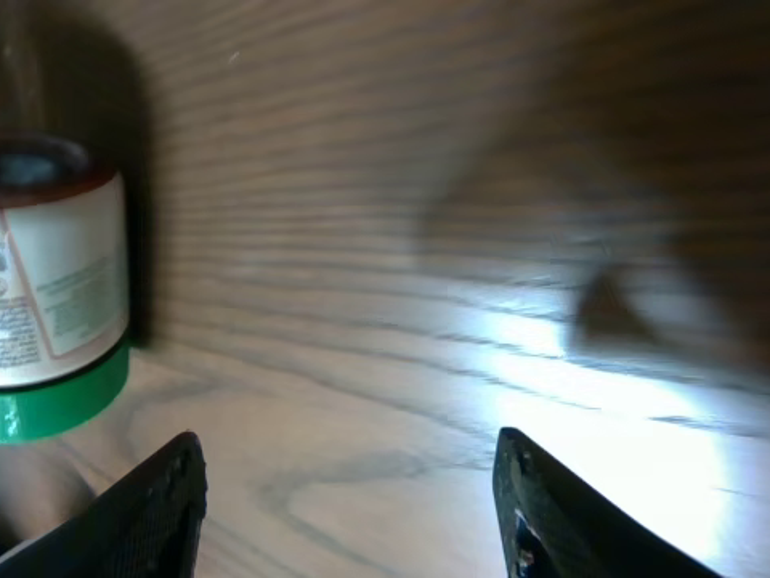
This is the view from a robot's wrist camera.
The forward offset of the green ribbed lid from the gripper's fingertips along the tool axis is 55 mm.
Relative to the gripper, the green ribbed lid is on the left.
